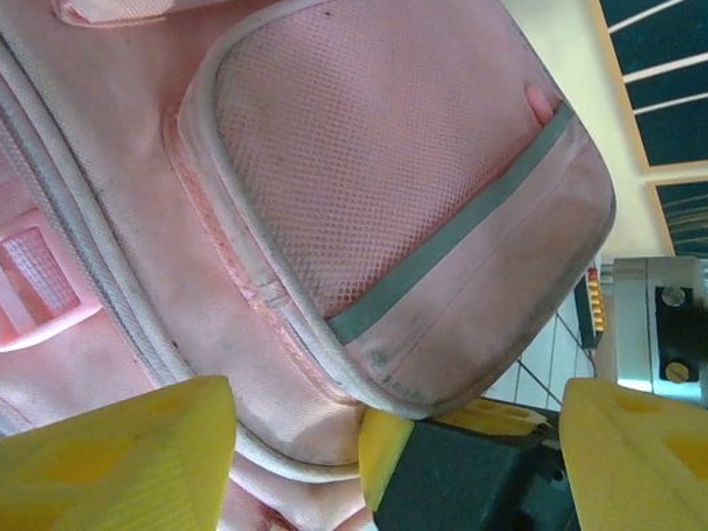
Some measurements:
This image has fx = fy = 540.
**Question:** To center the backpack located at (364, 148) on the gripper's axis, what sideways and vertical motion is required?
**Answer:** 0.4 inches left, 0.4 inches up.

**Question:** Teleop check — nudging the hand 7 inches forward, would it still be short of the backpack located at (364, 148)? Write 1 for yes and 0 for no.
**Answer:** 0

